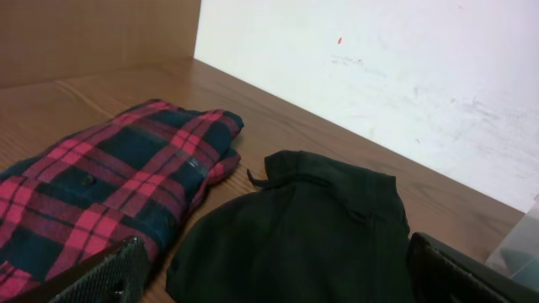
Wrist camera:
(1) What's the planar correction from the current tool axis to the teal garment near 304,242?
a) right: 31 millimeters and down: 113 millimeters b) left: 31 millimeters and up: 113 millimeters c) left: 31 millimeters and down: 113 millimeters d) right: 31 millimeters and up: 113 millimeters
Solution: a
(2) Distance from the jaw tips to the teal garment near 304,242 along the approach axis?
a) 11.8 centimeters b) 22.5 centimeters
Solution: a
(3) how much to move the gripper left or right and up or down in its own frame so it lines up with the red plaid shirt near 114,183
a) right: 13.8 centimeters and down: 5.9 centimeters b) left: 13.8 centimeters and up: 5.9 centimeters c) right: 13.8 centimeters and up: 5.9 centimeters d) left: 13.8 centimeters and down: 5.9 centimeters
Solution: d
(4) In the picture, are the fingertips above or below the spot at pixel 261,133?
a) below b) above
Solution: a
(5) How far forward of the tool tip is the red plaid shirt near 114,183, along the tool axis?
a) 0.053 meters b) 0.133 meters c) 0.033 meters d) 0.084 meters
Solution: b
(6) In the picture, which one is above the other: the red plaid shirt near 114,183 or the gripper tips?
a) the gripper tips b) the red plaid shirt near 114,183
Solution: b
